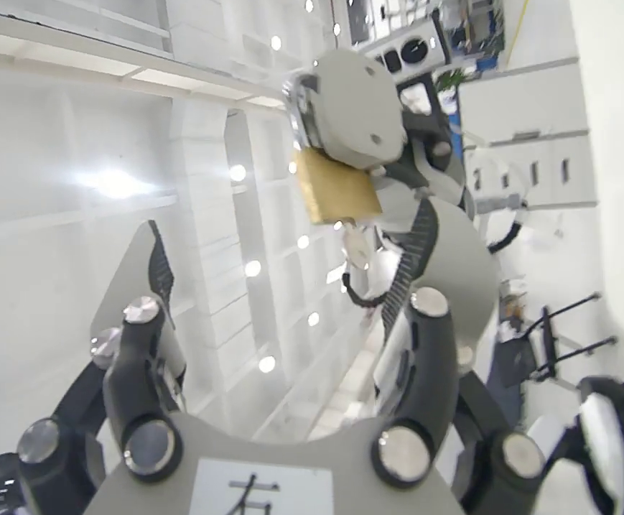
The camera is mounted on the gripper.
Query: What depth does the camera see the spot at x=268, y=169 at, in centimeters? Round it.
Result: The camera sees the spot at x=268, y=169 at a depth of 486 cm.
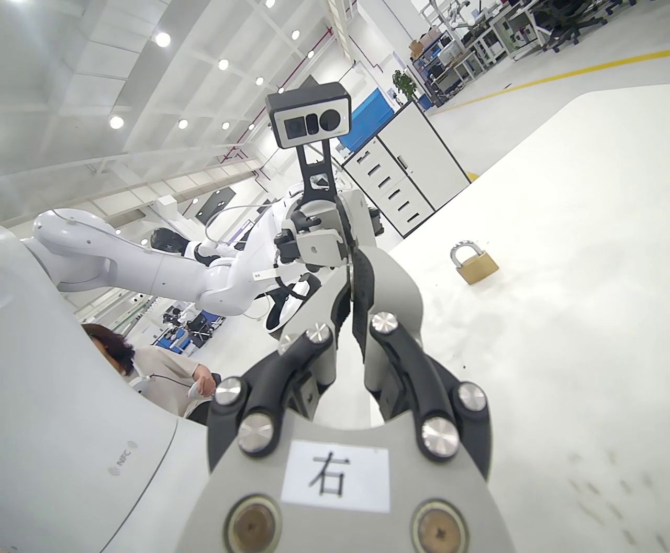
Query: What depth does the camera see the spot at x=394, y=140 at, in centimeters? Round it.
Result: The camera sees the spot at x=394, y=140 at a depth of 187 cm.
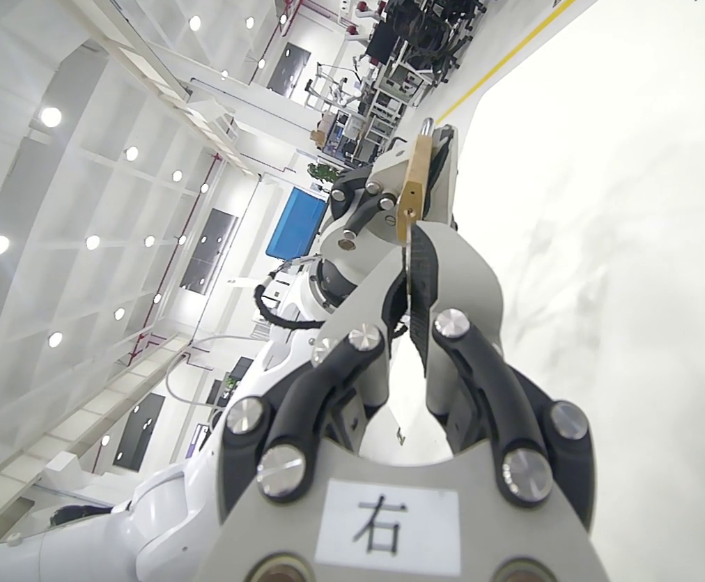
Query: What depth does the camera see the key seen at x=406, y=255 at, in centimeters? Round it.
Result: The camera sees the key seen at x=406, y=255 at a depth of 12 cm.
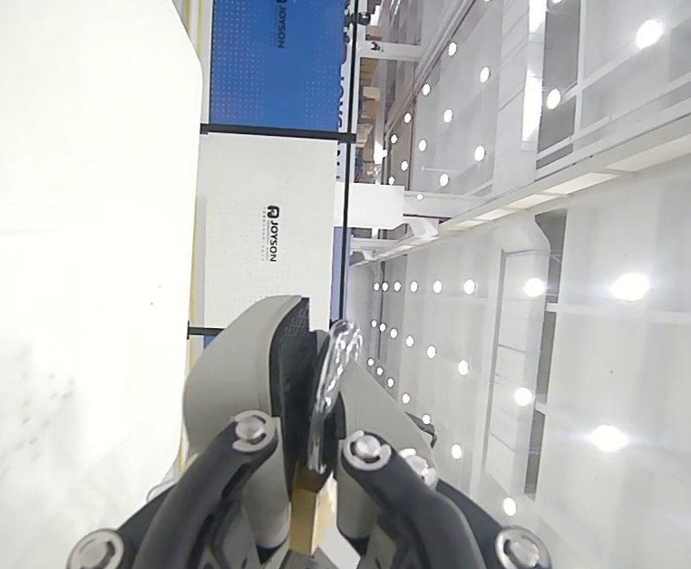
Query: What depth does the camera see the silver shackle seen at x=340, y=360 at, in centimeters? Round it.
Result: The camera sees the silver shackle seen at x=340, y=360 at a depth of 11 cm.
